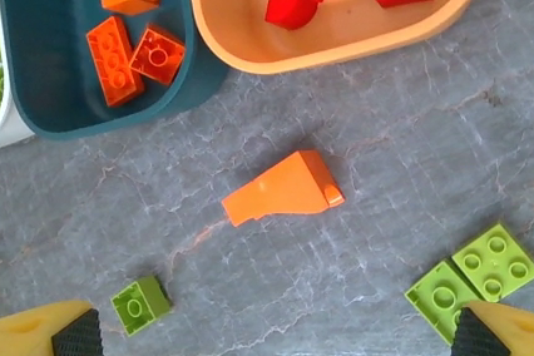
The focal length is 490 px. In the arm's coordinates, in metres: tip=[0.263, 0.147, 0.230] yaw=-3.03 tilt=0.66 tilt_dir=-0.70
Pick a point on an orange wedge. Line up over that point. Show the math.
Orange wedge: pixel (282, 189)
Spot straight below the gripper: (449, 202)
Gap right in the picture ≈ -0.092 m
Gap up in the picture ≈ 0.006 m
Picture right, in the arm's axes = (cos(yaw), sin(yaw)) = (cos(-3.03), sin(-3.03)) = (-0.994, -0.111)
Picture up, in the arm's axes = (-sin(yaw), cos(yaw)) = (0.111, -0.994)
Move = gap right × picture right + gap up × picture up = -0.092 × (-0.994, -0.111) + 0.006 × (0.111, -0.994) = (0.092, 0.004) m
Goal = tip + move = (0.263, 0.147) + (0.092, 0.004) = (0.355, 0.151) m
Distance to move = √(0.092² + 0.004²) = 0.092 m
Lined up before the move (within 0.02 m)? 0.092 ≥ 0.02, so no
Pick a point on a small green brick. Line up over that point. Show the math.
Small green brick: pixel (142, 305)
Spot straight below the gripper: (449, 202)
Gap right in the picture ≈ -0.212 m
Gap up in the picture ≈ -0.086 m
Picture right, in the arm's axes = (cos(yaw), sin(yaw)) = (cos(-3.03), sin(-3.03)) = (-0.994, -0.111)
Picture up, in the arm's axes = (-sin(yaw), cos(yaw)) = (0.111, -0.994)
Move = gap right × picture right + gap up × picture up = -0.212 × (-0.994, -0.111) + (-0.086) × (0.111, -0.994) = (0.201, 0.109) m
Goal = tip + move = (0.263, 0.147) + (0.201, 0.109) = (0.464, 0.256) m
Distance to move = √(0.201² + 0.109²) = 0.229 m
Lined up before the move (within 0.02 m)? 0.229 ≥ 0.02, so no
